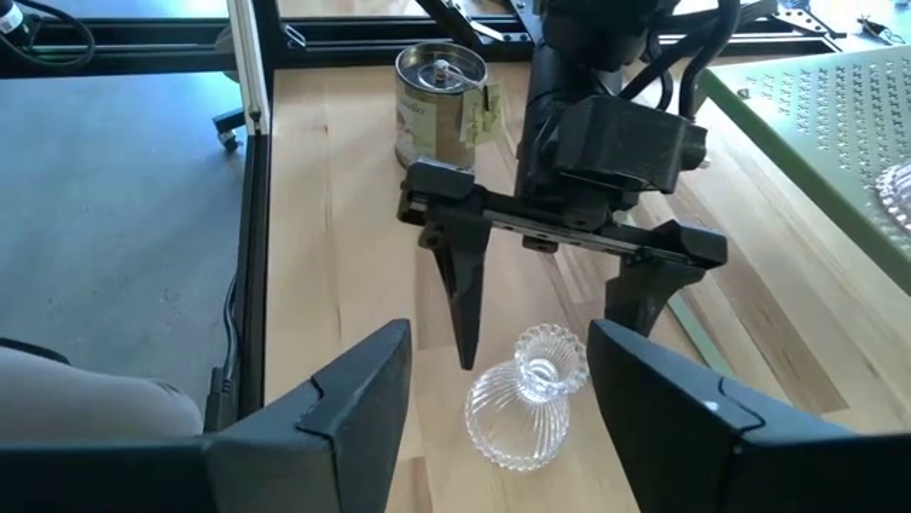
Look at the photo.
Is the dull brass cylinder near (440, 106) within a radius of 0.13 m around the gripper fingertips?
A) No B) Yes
A)

